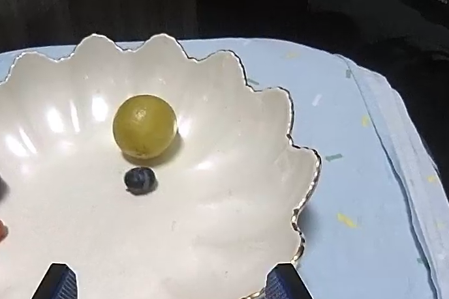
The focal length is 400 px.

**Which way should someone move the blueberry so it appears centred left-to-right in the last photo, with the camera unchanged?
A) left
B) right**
B

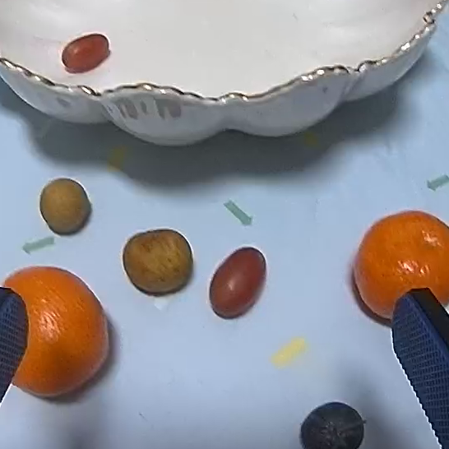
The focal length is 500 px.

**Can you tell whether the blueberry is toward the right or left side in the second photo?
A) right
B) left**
A

